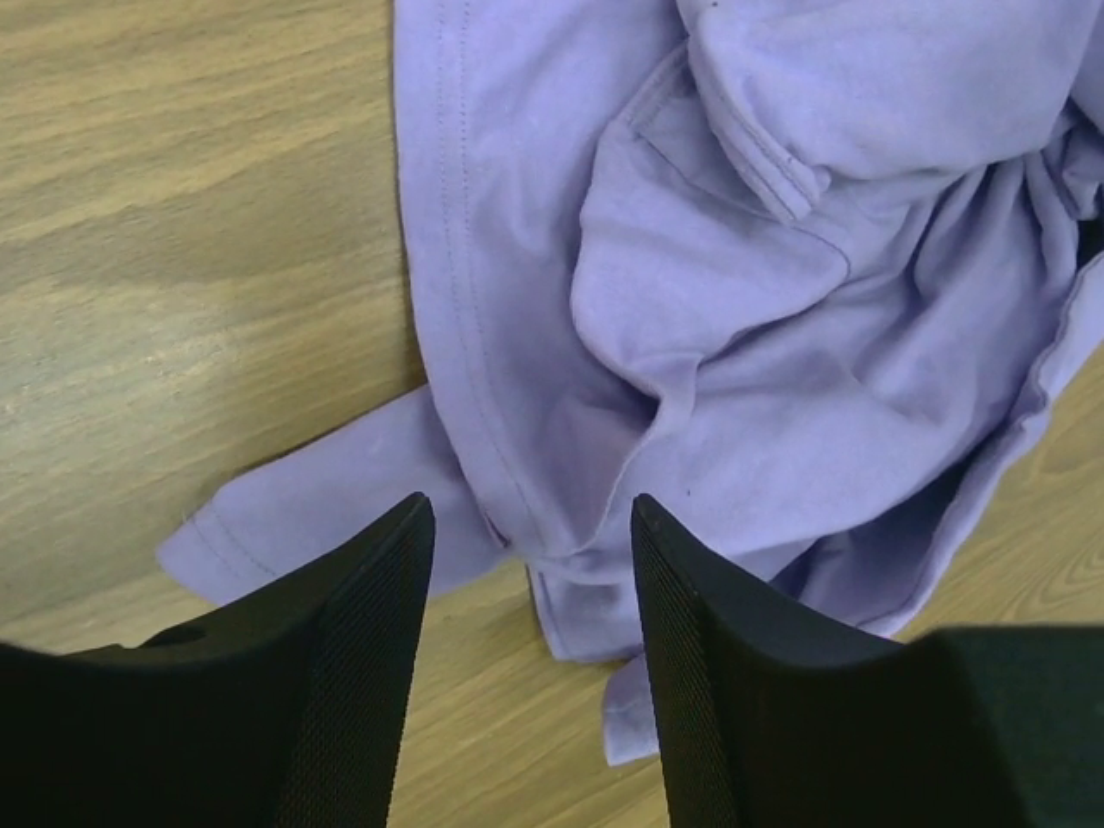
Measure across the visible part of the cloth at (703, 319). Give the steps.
Real size ≈ 22.6 cm
Opposite edges: (400, 189), (1019, 456)
Size in pixels = √((1019 - 400)² + (456 - 189)²) = 674 px
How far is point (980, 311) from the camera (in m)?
0.26
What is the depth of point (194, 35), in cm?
17.4
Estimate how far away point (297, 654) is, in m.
0.07
